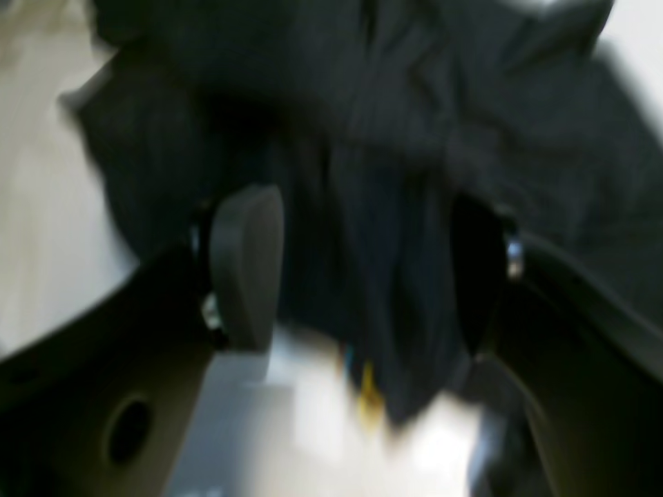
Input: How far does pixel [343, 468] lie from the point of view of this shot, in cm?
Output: 20.5 centimeters
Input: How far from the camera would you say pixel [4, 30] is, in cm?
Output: 28.3 centimeters
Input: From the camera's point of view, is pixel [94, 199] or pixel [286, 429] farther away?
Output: pixel [94, 199]
